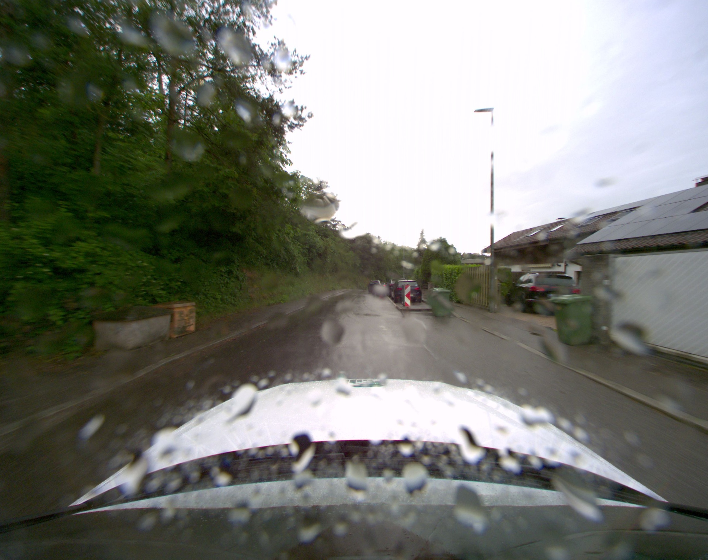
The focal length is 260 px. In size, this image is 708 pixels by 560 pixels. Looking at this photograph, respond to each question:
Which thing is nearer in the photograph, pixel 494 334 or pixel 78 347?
pixel 78 347

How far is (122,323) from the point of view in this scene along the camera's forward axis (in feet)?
17.4

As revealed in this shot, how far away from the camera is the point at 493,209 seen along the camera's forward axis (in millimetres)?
10333

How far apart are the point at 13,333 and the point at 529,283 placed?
15.1m

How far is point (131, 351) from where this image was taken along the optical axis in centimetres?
533

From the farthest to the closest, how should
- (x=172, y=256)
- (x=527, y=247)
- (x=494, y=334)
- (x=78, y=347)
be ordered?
(x=527, y=247) > (x=172, y=256) > (x=494, y=334) > (x=78, y=347)

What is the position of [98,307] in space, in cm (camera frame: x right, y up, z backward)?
(-552, -60, -561)

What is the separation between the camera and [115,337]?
17.4 ft

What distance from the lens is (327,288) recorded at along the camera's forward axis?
103ft

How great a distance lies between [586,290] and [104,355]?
1021 centimetres

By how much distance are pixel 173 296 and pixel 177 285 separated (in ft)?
1.31

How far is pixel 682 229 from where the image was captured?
987 centimetres

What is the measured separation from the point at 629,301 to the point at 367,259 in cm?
6828

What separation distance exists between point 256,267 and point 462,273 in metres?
11.4

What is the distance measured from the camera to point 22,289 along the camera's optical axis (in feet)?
16.3

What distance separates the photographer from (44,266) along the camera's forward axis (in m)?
4.94

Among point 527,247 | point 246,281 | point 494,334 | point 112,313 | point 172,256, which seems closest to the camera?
point 112,313

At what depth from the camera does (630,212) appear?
46.7 ft

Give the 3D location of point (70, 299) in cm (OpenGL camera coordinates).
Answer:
(-568, -40, -522)

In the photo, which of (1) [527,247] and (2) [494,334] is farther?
(1) [527,247]

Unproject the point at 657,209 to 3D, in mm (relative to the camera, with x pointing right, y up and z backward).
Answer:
(14473, 3323, -12860)

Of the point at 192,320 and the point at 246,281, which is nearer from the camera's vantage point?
the point at 192,320

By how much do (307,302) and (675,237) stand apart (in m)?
16.8
